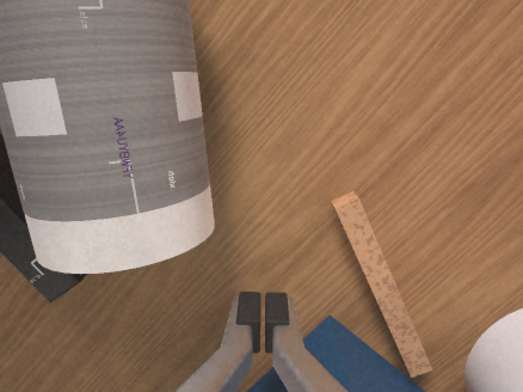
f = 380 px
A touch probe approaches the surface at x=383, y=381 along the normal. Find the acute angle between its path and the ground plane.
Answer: 0°
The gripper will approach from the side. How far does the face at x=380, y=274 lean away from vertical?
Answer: 90°
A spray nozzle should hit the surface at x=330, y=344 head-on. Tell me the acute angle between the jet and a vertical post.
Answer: 90°
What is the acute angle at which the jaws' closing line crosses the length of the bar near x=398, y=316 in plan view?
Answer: 64°
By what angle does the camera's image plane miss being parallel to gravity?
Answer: 74°
